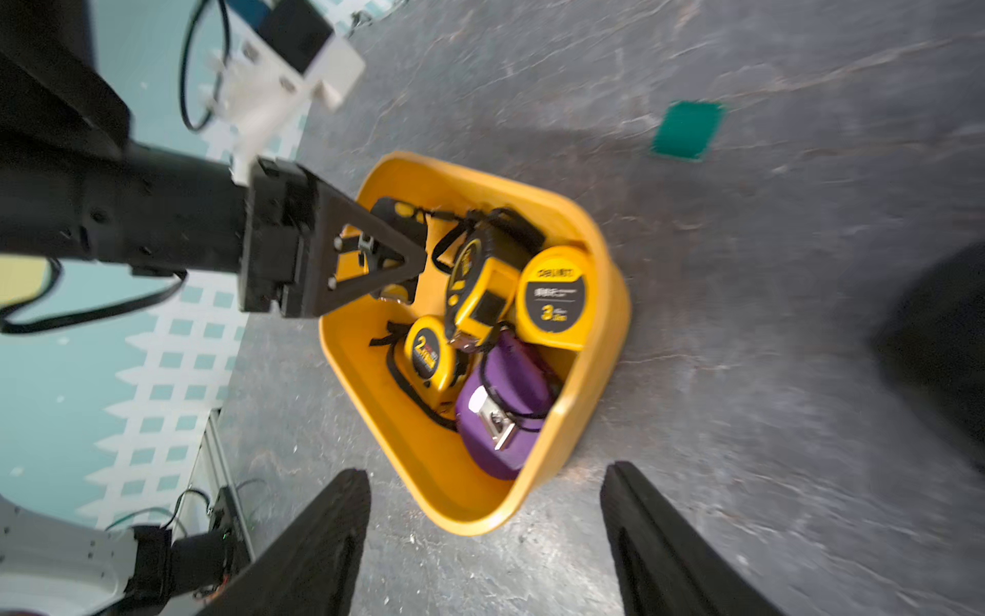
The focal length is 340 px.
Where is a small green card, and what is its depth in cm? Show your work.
Location: (685, 133)
Endpoints: (663, 118), (711, 139)
Size in the image = √((711 − 663)² + (139 − 118)²) = 52 px
Actual size ≈ 2.9 cm
Distance = focal length × actual size / size in the image = 340 × 2.9 / 52 = 19.0 cm
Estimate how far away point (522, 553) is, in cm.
21.0
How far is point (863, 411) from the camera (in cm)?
13.1
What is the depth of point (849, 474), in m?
0.130
